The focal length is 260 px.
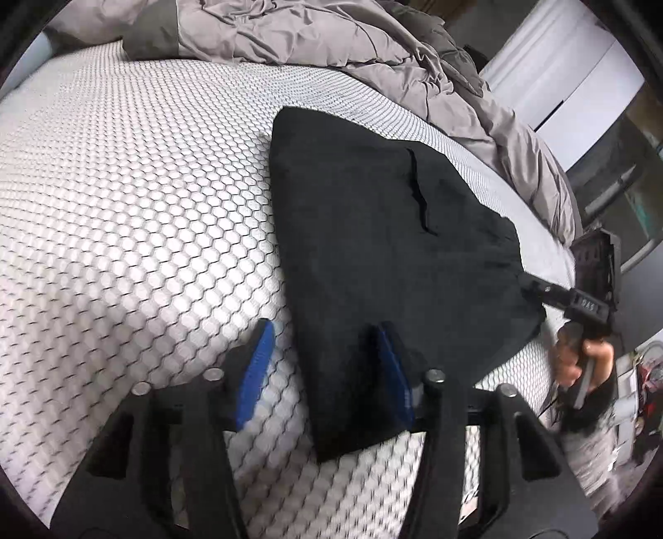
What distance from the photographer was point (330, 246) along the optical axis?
0.511ft

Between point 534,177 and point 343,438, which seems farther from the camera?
point 534,177

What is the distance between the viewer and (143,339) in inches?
3.65

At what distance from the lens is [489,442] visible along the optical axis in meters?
0.050

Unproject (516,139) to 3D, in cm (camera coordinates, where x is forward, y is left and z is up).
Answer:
(61.4, -64.6, 42.0)

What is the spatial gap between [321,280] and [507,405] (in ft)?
0.363

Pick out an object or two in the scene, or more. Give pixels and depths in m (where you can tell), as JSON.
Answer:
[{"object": "crumpled grey duvet", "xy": [352, 46], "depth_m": 0.443}, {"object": "white honeycomb mattress", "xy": [124, 207]}]

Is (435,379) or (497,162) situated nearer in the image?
(435,379)

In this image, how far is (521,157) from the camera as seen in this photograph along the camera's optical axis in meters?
0.633

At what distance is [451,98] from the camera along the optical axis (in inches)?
22.14

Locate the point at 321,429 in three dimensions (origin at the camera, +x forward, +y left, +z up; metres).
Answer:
(0.107, 0.002, -0.081)

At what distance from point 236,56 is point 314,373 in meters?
0.469

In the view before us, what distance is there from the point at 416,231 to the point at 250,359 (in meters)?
0.160

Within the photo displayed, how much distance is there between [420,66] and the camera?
1.831 feet

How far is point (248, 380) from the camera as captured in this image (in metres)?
0.077

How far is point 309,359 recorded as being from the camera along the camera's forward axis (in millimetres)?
121

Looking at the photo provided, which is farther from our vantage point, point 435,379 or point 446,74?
point 446,74
